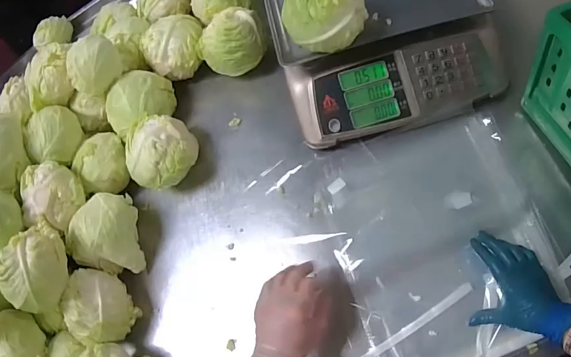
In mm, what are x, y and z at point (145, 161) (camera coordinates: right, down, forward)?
(-223, -28, 610)

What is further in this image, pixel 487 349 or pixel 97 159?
pixel 97 159

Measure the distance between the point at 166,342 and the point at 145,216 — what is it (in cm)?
22.5

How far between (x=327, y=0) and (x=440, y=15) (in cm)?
20.6

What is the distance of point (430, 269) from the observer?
0.518 meters

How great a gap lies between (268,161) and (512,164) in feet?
1.265

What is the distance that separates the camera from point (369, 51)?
57.6cm

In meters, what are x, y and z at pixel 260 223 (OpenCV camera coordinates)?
(-0.039, 0.069, 0.626)

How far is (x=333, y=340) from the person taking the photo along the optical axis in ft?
1.744

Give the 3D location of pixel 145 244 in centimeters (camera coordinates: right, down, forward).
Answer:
(-26.2, 11.4, 70.5)

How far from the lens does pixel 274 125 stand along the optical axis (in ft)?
2.241

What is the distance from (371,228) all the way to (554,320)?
0.930 feet

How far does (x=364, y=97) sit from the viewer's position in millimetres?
589

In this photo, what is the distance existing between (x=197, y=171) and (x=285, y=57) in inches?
9.93

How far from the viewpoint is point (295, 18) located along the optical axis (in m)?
0.490

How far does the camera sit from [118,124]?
68.1 cm

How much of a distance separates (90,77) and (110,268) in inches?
12.62

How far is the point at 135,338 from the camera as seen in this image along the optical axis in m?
0.639

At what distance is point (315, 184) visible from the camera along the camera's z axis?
2.026 feet
